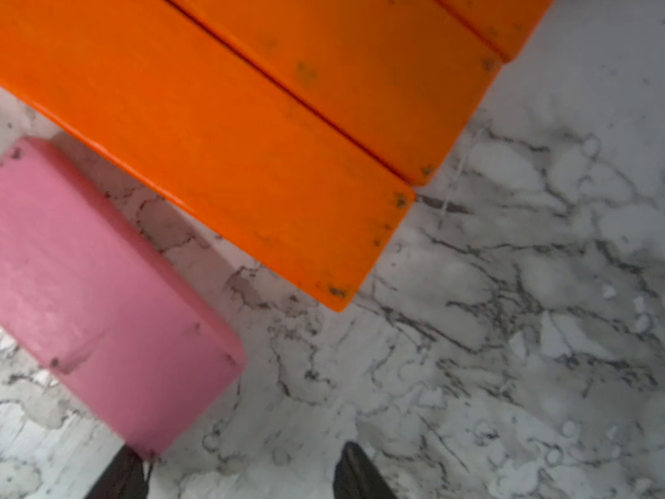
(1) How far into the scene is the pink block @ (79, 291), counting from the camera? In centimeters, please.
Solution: 7.2cm
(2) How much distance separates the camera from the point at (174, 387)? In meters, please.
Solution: 0.080m
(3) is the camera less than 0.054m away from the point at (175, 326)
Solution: Nope
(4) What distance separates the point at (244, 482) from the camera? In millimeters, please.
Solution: 105mm
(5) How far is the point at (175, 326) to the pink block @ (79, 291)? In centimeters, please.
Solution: 1.9cm
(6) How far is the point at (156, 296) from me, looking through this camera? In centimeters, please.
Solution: 7.7cm
